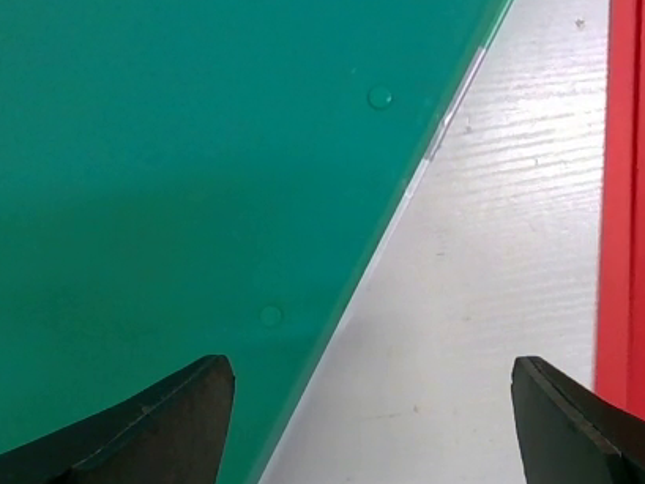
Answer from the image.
The z-distance from the camera to the spot at pixel 259,11 is 8.5 inches.
From where the picture was taken, the spot at pixel 541,298 is about 9.1 inches away.
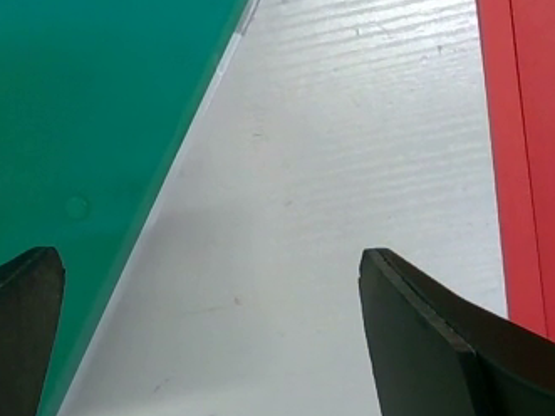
The z-distance from the camera to the spot at pixel 94,381 is 9.7 inches.
From where the picture was taken, the spot at pixel 222,192 is about 9.3 inches away.
